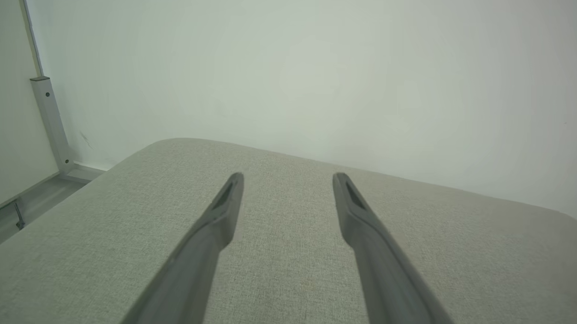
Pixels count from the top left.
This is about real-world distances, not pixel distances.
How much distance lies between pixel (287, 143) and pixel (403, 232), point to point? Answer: 39.8 cm
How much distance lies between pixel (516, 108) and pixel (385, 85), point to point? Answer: 34.8 cm
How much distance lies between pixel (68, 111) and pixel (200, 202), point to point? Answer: 68.4 cm
